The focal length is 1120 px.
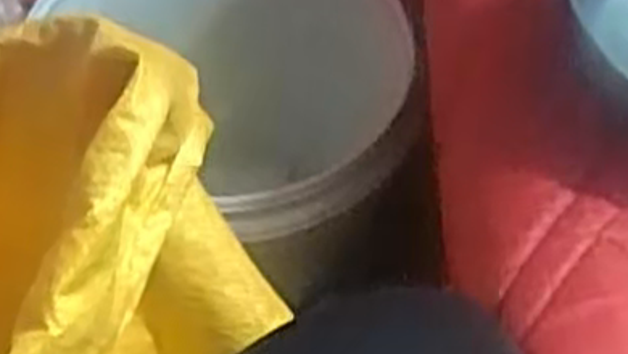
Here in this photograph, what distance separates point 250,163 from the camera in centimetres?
100.9

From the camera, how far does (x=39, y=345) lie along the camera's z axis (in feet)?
1.454

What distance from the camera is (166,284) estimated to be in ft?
1.762

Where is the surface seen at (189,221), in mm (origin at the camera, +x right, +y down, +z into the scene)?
(-58, 20, 523)

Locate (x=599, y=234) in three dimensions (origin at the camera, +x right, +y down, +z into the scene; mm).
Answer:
(113, 22, 440)

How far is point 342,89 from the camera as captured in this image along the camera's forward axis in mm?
965

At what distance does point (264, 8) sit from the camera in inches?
35.69

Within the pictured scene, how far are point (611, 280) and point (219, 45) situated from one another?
55.9cm

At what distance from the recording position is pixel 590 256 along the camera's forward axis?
0.432 m

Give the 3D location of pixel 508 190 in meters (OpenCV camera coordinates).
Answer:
(0.082, 0.006, 0.469)

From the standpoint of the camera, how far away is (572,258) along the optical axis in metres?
0.435

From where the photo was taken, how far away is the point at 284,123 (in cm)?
98.6

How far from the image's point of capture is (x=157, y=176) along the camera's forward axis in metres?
0.508

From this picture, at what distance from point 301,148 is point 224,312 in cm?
47.1
